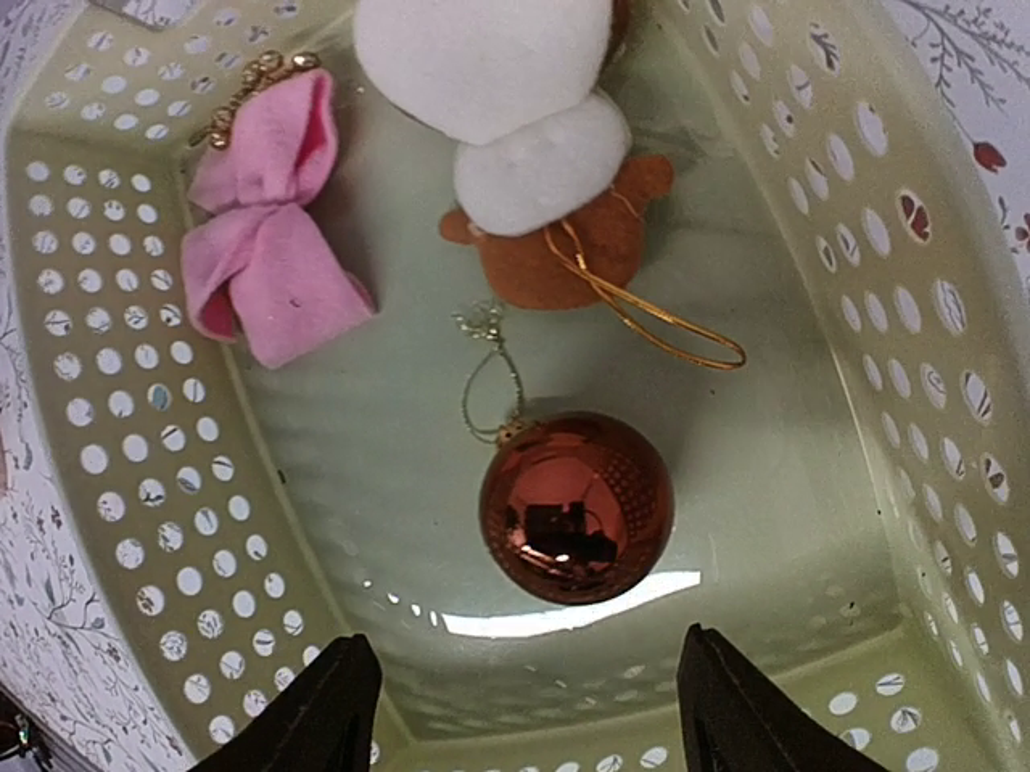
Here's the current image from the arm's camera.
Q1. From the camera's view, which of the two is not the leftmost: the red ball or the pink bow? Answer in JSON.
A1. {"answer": "the red ball"}

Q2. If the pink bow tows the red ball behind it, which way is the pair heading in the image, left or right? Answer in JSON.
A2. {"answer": "left"}

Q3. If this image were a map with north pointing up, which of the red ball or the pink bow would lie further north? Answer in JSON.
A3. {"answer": "the pink bow"}

